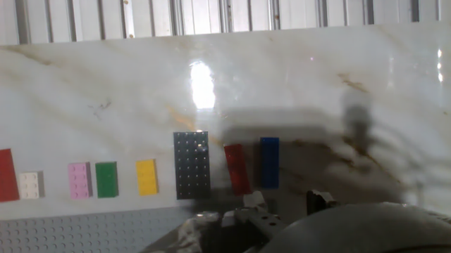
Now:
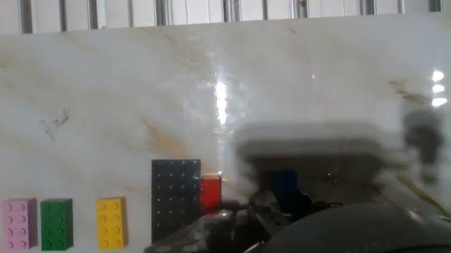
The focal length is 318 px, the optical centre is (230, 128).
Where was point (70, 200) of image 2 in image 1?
[115, 162]
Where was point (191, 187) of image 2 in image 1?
[201, 151]
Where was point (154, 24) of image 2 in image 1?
[170, 34]
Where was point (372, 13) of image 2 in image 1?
[326, 25]
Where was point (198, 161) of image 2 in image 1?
[206, 132]
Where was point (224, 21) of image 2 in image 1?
[221, 32]
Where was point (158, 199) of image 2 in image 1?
[179, 159]
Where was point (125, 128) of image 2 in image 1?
[152, 111]
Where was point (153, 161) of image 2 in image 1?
[174, 133]
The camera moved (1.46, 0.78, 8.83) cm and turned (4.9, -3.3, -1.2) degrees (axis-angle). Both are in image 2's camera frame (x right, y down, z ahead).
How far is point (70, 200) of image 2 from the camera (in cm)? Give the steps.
Same point in image 1: (115, 162)
Lens distortion: small
Without the rotation = (115, 162) rotated by (-4.9, 3.3, 1.2) degrees = (133, 187)
Shift in x = 133 − 70 = 63 px
Pixels from centre = 133 − 230 = -97 px
Depth = (focal length × move right − pixels from centre × move ahead) ÷ shift = (318 × 1.46 − (-97) × 8.83) ÷ 63 = (464.28 − (-856.51)) ÷ 63 = 1320.79 ÷ 63 = 21.0 cm
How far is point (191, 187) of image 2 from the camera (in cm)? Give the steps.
Same point in image 1: (201, 151)
Lens distortion: small
Without the rotation = (201, 151) rotated by (-4.9, 3.3, 1.2) degrees = (218, 178)
Shift in x = 218 − 191 = 27 px
Pixels from centre = 218 − 230 = -12 px
Depth = (focal length × move right − pixels from centre × move ahead) ÷ shift = (318 × 1.46 − (-12) × 8.83) ÷ 27 = (464.28 − (-105.96)) ÷ 27 = 570.24 ÷ 27 = 21.1 cm
